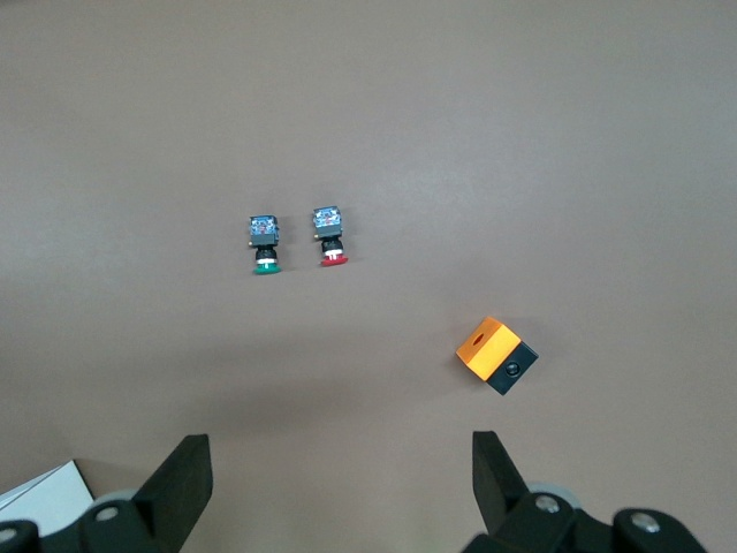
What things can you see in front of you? I can see two small push-button-like parts, an orange and black block, part of a white object and my black gripper fingers on a plain greyish surface.
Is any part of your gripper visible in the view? Yes, its black fingers show at the bottom of the view.
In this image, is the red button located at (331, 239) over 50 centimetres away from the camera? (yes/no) Yes
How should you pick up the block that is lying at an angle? I should turn my gripper to line up with its tilted sides, then close gently on two opposite faces.
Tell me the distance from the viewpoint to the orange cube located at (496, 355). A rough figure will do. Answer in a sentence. It's about 57 centimetres away.
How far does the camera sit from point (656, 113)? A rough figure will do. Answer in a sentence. It's roughly 63 centimetres from the lens.
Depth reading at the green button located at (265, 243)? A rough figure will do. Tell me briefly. Around 61 centimetres.
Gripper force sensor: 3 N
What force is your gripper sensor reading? 3 N
